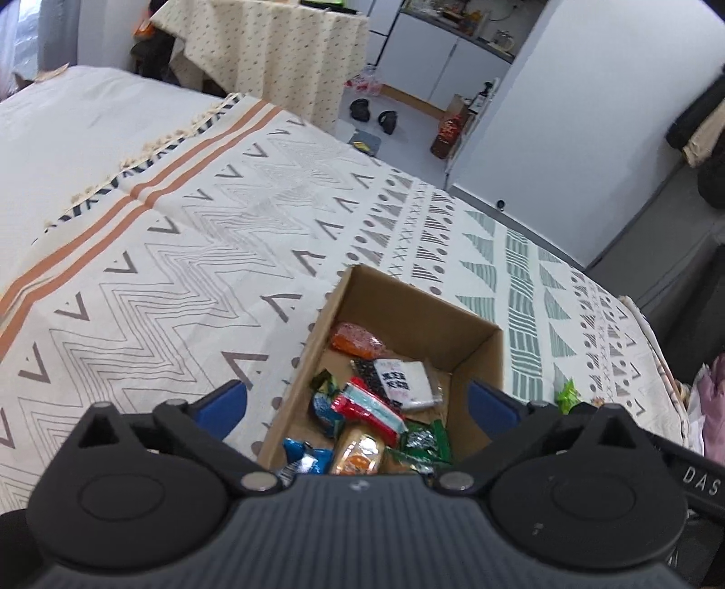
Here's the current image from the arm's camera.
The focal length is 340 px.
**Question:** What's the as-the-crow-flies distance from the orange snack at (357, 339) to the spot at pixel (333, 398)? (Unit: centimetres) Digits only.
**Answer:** 7.4

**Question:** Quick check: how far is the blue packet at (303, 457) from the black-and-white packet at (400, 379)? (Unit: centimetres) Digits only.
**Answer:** 11.4

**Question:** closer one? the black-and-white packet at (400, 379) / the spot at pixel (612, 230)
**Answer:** black-and-white packet at (400, 379)

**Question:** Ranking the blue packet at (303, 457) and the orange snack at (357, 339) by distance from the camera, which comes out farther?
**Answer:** orange snack

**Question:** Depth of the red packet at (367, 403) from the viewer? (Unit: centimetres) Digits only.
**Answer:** 25.8

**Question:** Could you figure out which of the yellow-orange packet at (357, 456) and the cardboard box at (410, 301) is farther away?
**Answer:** cardboard box

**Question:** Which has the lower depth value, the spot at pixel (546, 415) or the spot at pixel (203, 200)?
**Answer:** spot at pixel (546, 415)

